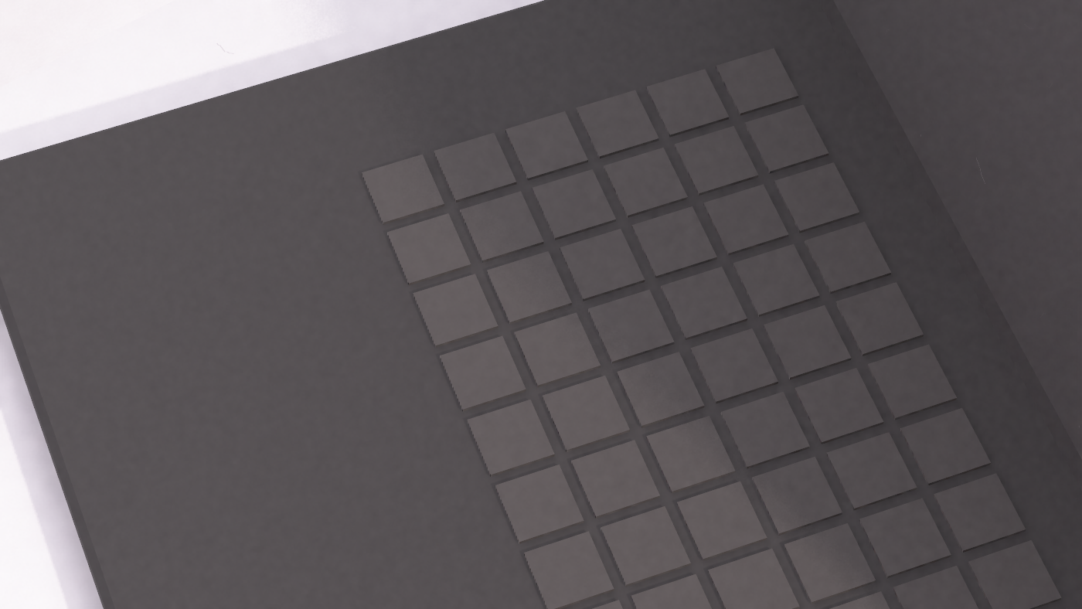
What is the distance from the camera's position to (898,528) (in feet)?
2.464

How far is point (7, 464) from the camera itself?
2.535 feet

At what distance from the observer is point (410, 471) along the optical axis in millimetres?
759

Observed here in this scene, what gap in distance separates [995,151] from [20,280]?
9.29 inches

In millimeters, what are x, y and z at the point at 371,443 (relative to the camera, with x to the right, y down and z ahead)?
(-40, 33, 763)

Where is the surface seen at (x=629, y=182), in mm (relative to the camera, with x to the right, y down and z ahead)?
(22, -30, 803)

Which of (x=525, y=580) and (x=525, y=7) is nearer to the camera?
(x=525, y=580)

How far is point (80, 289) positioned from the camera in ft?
2.577

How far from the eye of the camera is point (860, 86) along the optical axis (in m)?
0.821

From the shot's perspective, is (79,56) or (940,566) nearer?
(940,566)

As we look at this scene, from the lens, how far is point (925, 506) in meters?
0.754

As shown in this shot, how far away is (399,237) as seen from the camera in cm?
79.3

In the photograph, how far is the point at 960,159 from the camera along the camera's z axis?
2.547 feet

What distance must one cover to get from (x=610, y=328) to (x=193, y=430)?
0.337 ft

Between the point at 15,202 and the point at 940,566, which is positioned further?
the point at 15,202

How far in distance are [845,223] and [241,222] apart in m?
0.148

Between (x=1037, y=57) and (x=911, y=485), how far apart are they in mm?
106

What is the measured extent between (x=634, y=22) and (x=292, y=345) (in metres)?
0.129

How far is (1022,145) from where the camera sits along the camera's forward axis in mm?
743

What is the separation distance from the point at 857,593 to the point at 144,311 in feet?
0.604

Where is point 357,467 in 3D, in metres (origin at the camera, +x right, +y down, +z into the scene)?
(-0.043, 0.038, 0.759)
